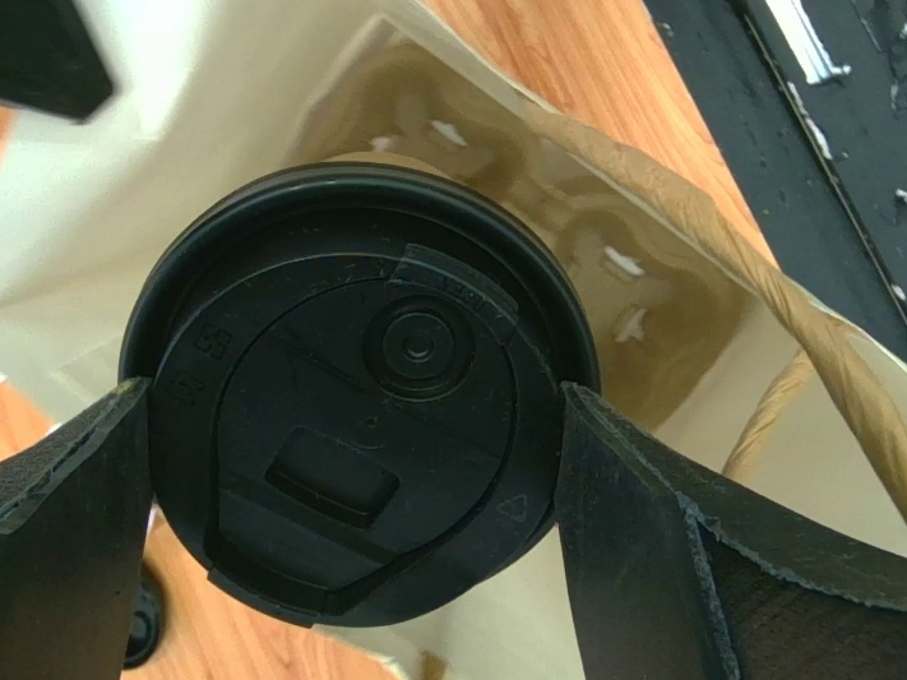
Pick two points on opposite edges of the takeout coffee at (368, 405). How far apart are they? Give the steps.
Physical size ≈ 8.1 cm
Endpoints: (248, 186), (469, 588)
Size in the image = √((469 - 248)² + (588 - 186)²) = 459 px
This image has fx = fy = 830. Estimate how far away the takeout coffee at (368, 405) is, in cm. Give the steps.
Distance = focal length · physical size / size in the image = 830 · 8.1 / 459 = 14.6 cm
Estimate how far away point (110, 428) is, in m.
0.119
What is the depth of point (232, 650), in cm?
57.1
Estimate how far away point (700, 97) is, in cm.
41.9
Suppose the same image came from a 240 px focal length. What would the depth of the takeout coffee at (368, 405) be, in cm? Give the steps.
Distance = focal length · physical size / size in the image = 240 · 8.1 / 459 = 4.2 cm
